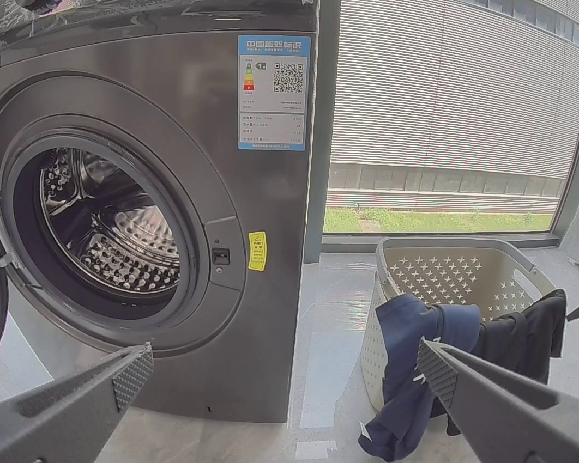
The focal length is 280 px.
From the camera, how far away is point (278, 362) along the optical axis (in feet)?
1.438

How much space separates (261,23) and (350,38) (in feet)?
2.757

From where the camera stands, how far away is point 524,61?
2.844 feet

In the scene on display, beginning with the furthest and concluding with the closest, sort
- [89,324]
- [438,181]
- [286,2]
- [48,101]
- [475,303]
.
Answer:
1. [438,181]
2. [475,303]
3. [89,324]
4. [48,101]
5. [286,2]

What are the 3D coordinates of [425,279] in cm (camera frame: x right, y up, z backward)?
(34.3, -12.4, -67.5)

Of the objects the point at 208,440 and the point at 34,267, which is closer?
the point at 34,267

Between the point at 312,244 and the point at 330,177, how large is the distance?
27.7 centimetres

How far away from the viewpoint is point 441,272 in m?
0.666

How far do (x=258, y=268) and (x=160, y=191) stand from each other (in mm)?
147

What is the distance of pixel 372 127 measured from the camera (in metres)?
1.014

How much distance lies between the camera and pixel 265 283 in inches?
13.90

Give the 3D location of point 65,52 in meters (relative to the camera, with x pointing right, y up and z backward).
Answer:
(-0.236, 0.183, -0.209)

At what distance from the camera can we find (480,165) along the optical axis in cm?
110.9

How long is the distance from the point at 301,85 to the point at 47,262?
1.611 ft

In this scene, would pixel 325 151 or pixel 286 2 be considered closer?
pixel 286 2

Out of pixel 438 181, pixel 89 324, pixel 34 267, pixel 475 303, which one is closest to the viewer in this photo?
pixel 34 267

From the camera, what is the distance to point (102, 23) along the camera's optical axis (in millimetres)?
197

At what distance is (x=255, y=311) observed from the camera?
379mm

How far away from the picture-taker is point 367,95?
37.49 inches

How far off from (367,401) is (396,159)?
0.874m

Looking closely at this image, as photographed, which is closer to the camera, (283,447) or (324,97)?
(283,447)

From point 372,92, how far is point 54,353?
1224 mm

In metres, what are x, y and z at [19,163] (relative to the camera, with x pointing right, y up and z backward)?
(-0.355, 0.082, -0.273)
